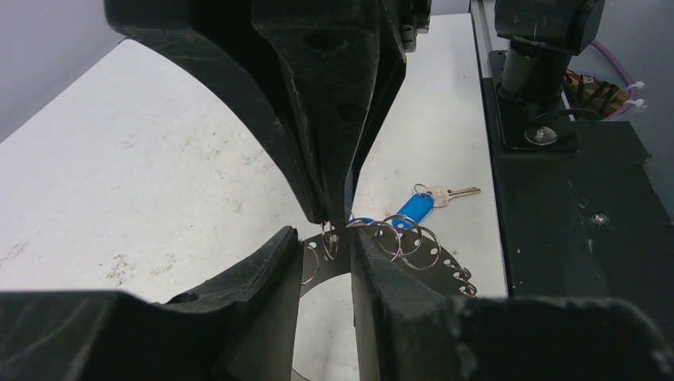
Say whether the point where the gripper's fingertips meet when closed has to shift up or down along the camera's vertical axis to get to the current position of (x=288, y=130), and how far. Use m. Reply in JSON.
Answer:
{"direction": "up", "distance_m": 0.038}

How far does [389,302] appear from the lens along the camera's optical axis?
69mm

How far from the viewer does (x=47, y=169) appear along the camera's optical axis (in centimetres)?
45.9

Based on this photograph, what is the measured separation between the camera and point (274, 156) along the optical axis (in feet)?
0.416

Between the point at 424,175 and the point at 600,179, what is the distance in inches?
6.24

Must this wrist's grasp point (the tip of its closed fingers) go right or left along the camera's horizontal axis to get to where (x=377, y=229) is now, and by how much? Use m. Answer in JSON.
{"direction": "right", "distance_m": 0.026}

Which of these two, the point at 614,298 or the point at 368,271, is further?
the point at 614,298

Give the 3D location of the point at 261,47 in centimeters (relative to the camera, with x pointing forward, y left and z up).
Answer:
(8.9, 1.9, 3.8)

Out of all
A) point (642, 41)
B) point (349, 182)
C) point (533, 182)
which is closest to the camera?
point (349, 182)

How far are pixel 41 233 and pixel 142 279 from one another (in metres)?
0.163

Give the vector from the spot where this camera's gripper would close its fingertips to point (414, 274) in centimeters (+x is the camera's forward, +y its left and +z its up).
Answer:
(2.3, -4.5, -2.3)

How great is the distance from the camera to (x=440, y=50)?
0.507 meters

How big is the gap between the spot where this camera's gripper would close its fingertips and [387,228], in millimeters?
38

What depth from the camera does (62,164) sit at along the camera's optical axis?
0.461m

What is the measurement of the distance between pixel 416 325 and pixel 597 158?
38.5cm

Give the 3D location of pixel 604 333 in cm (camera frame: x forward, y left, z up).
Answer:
(3.0, -2.4, -1.2)

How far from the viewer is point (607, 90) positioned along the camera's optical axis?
401 millimetres

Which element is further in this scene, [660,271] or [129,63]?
[129,63]

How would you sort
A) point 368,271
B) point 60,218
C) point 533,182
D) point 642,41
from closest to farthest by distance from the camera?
point 368,271 → point 533,182 → point 60,218 → point 642,41

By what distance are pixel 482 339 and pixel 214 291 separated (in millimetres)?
63

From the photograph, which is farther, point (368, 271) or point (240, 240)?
point (240, 240)

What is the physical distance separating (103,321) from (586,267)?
1.055 ft

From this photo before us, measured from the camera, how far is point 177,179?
406 millimetres

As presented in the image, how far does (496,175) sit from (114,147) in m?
0.484

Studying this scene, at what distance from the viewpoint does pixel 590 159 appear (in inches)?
13.05

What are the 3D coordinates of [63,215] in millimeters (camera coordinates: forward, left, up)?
(395, 316, -24)

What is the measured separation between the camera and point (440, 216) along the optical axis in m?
0.317
